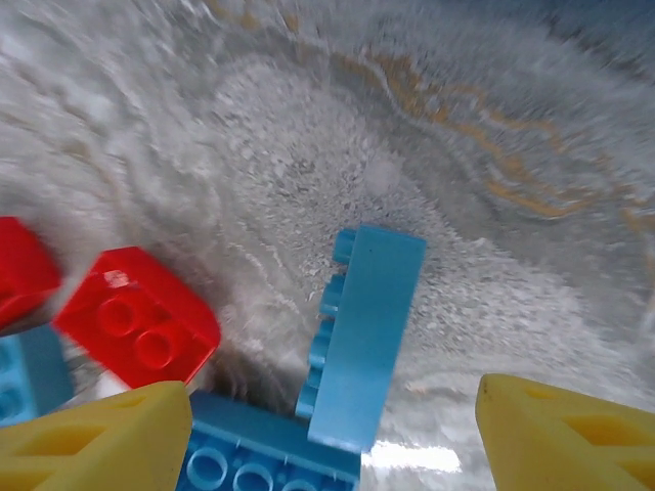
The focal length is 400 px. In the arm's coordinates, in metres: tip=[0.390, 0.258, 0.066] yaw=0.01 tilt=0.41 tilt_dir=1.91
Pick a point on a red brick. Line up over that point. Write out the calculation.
Red brick: pixel (138, 317)
Going straight down, the gripper lands at: (341, 370)
Offset right in the image ≈ -0.066 m
Offset up in the image ≈ 0.012 m
Image right, in the arm's axes = (cos(yaw), sin(yaw)) = (cos(0.01), sin(0.01)) = (1.000, 0.010)
Image up, in the arm's axes = (-sin(yaw), cos(yaw)) = (-0.010, 1.000)
Move = offset right × image right + offset up × image up = -0.066 × (1.000, 0.010) + 0.012 × (-0.010, 1.000) = (-0.066, 0.011) m
Target = tip + move = (0.390, 0.258) + (-0.066, 0.011) = (0.324, 0.269) m
Length of the move = √((-0.066)² + 0.011²) = 0.067 m
Lined up already (within 0.02 m)? 0.067 ≥ 0.02, so no
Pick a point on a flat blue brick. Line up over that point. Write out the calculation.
Flat blue brick: pixel (256, 455)
Going straight down, the gripper lands at: (341, 370)
Offset right in the image ≈ -0.030 m
Offset up in the image ≈ -0.036 m
Image right, in the arm's axes = (cos(yaw), sin(yaw)) = (cos(0.01), sin(0.01)) = (1.000, 0.010)
Image up, in the arm's axes = (-sin(yaw), cos(yaw)) = (-0.010, 1.000)
Move = offset right × image right + offset up × image up = -0.030 × (1.000, 0.010) + (-0.036) × (-0.010, 1.000) = (-0.030, -0.036) m
Target = tip + move = (0.390, 0.258) + (-0.030, -0.036) = (0.360, 0.222) m
Length of the move = √((-0.030)² + (-0.036)²) = 0.047 m
Lined up already (within 0.02 m)? 0.047 ≥ 0.02, so no
